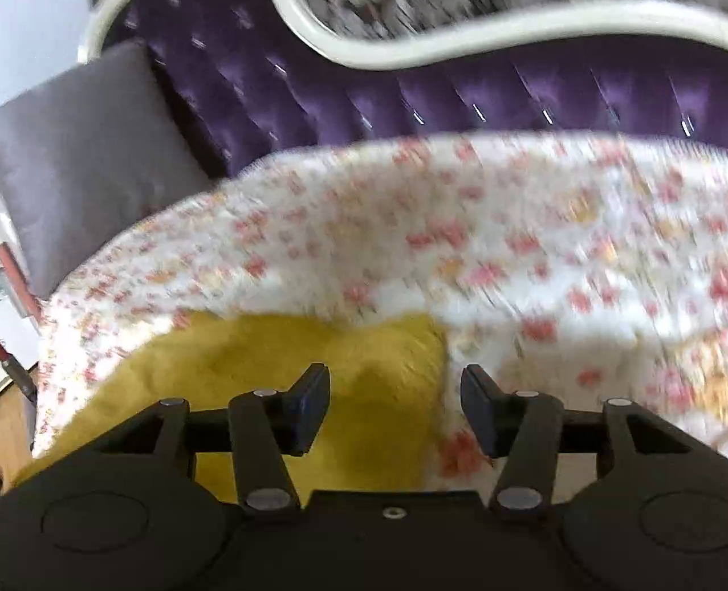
Operator: Depth of the grey cushion from the viewer?
Robot: Around 53.5 centimeters
Operator: What's the length of the vector from the purple tufted headboard at (x=505, y=92) to pixel (x=591, y=24)?
Robot: Around 15.2 centimeters
Operator: Camera distance of pixel (x=658, y=100)?
Robot: Around 37.2 centimeters
Operator: What is the direct line distance between pixel (x=447, y=23) and pixel (x=99, y=234)?
Robot: Around 60.9 centimeters
